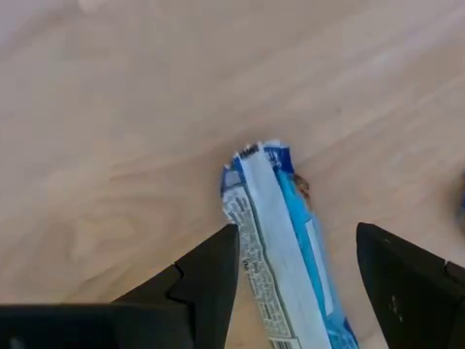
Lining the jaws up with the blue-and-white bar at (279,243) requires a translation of 5 mm to the left and 20 mm down.
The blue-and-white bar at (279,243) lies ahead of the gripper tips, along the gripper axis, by 25 mm.
